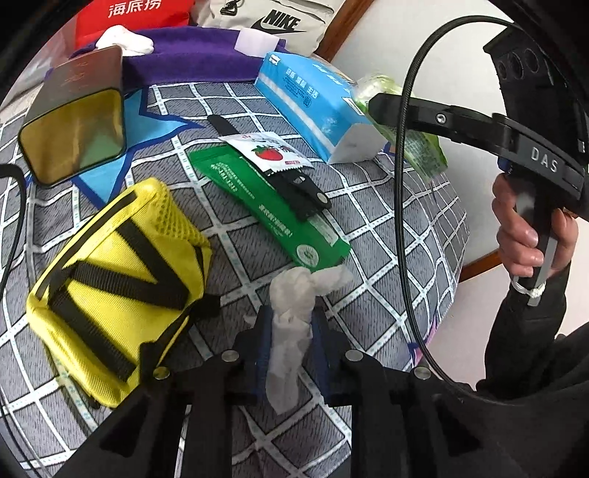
### What's the depth of the surface at <243, 160> in this frame?
A: 0.16 m
B: 0.24 m
C: 0.10 m
D: 0.36 m
A

### Tell me the distance from the viewpoint to the surface at <161, 170>.
A: 0.08 m
B: 0.13 m
B

### From this vantage point, how far off is the surface at <411, 203>?
A: 0.46 m
B: 0.22 m
B

### Judge whether the surface at <298, 79> lies more than 0.3 m away from the camera.
A: Yes
B: No
B

### I need to know: is the surface at <421, 345> over 0.28 m from the camera?
A: No
B: Yes
A

